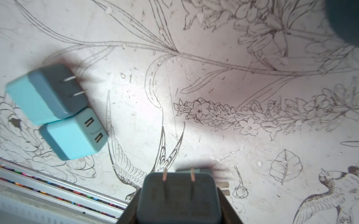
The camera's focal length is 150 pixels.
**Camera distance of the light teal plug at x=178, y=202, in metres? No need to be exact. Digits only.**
0.07

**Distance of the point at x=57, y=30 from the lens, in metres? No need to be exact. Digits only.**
0.12

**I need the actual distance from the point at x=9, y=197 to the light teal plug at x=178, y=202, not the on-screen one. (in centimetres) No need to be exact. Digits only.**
32

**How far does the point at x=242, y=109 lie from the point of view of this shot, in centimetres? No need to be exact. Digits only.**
14

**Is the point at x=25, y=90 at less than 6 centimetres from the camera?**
no

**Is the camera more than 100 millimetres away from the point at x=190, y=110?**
yes

